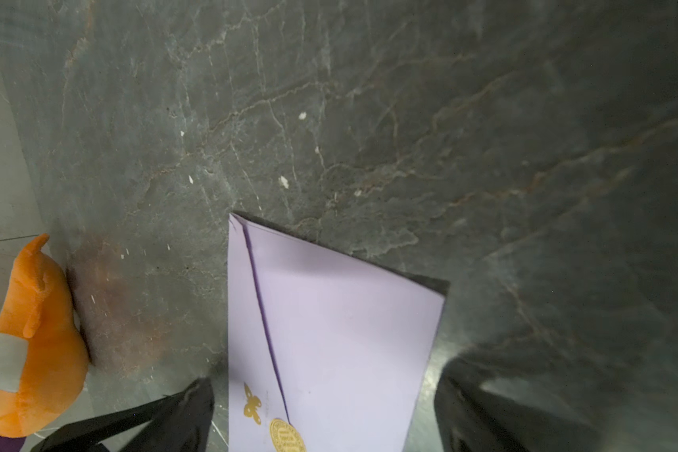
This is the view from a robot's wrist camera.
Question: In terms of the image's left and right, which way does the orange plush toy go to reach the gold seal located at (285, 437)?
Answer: Right.

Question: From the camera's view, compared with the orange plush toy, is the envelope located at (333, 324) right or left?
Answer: Right.

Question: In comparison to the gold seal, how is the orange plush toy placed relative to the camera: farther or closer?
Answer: Farther.

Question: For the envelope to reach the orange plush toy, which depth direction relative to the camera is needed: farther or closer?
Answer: Farther.

